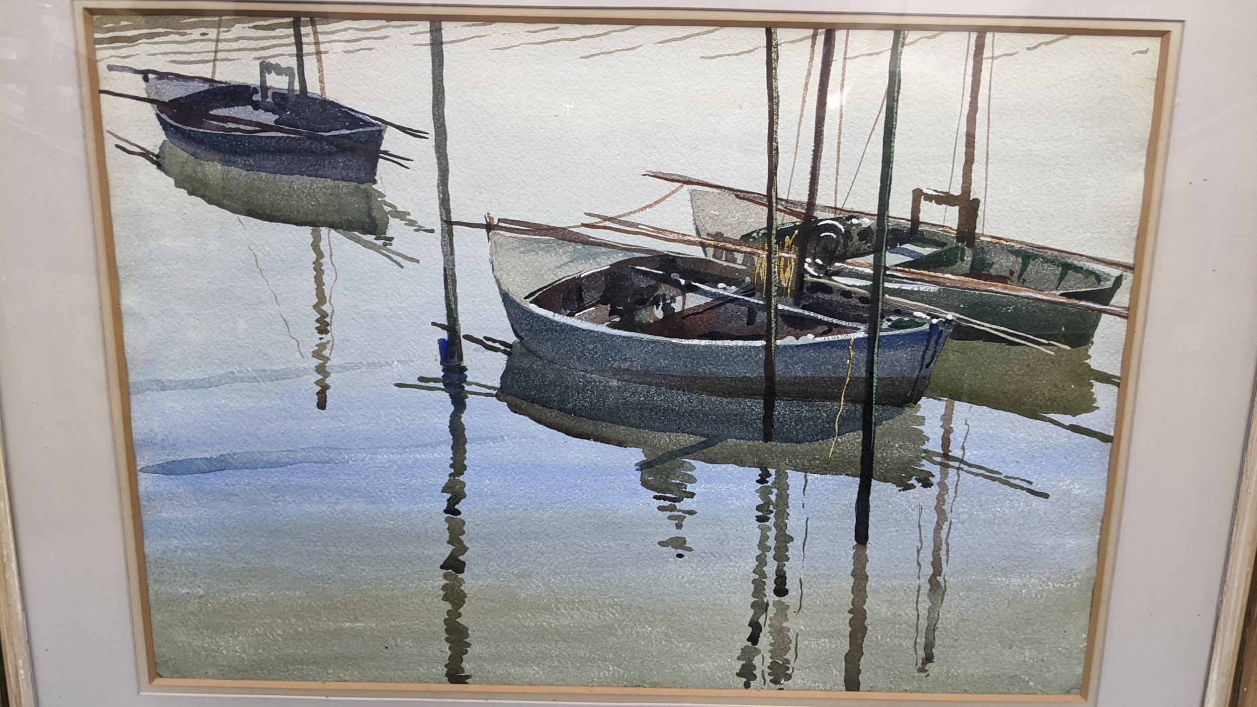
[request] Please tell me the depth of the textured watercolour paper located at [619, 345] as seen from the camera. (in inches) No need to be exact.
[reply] about 16 in
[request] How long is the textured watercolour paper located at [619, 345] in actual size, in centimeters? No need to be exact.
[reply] about 51 cm
